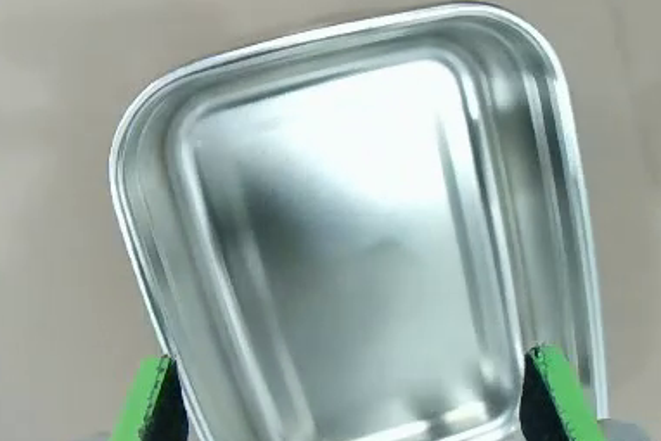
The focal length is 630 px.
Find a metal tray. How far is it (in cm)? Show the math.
Position in the image: (348, 201)
Opposite edges: (160, 335), (592, 254)
Size in the image = √((592 − 160)² + (335 − 254)²) = 440 px
Physical size ≈ 17.1 cm
Depth = focal length × physical size ÷ size in the image = 630 × 17.1 ÷ 440 = 24.5 cm
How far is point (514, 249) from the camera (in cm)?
24.1
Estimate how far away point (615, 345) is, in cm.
26.1
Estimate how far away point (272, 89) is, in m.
0.211
